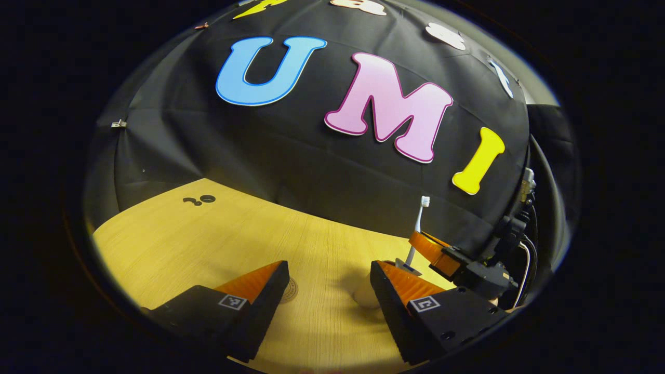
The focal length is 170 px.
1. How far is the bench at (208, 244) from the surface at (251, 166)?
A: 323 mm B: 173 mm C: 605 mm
A
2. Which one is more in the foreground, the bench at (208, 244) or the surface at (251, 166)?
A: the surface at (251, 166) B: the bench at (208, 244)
B
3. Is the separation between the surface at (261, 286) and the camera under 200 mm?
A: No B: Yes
B
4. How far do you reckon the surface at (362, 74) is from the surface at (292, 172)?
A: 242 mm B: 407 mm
B
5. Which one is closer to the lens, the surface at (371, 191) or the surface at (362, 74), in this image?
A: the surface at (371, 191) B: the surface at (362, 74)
B
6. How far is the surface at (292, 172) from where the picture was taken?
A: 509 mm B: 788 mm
A
